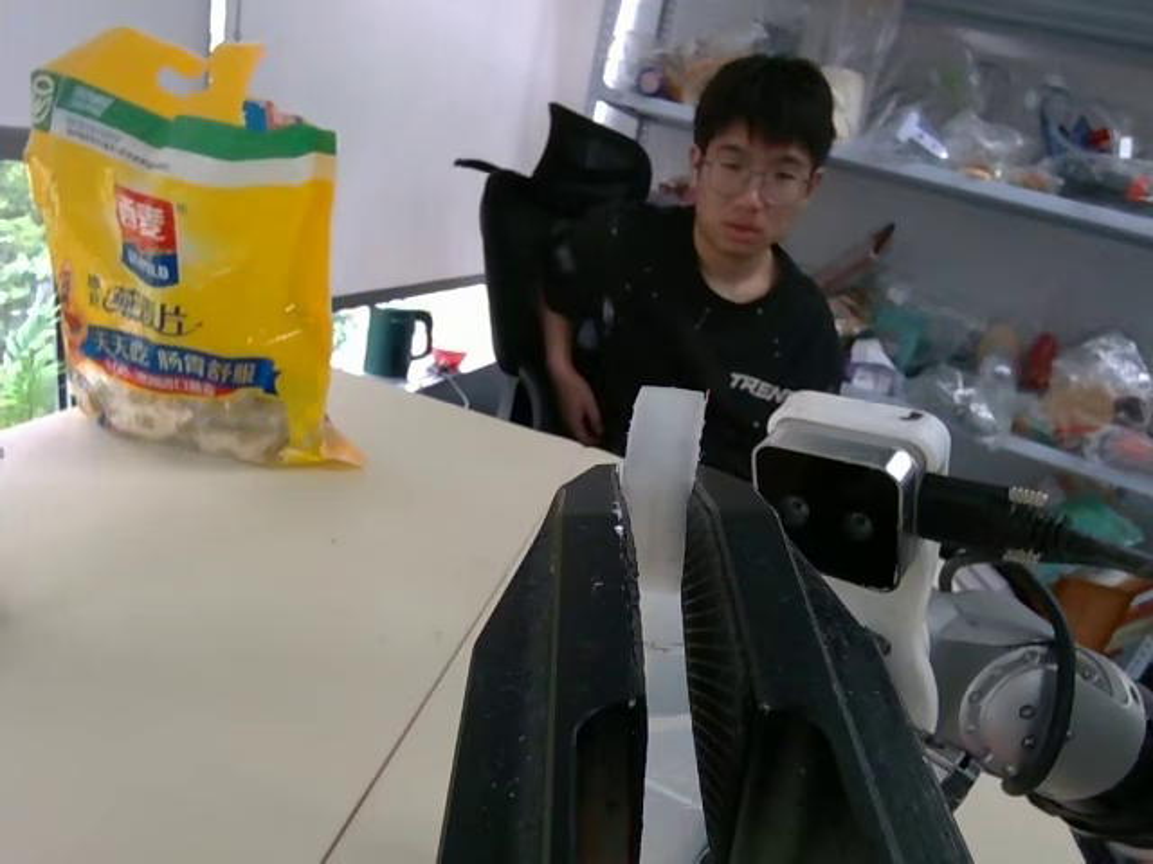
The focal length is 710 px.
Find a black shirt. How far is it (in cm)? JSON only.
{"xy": [626, 278], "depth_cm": 104.8}
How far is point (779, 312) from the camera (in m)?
1.04
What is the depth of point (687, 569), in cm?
9.0
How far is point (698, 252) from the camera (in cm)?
101.7
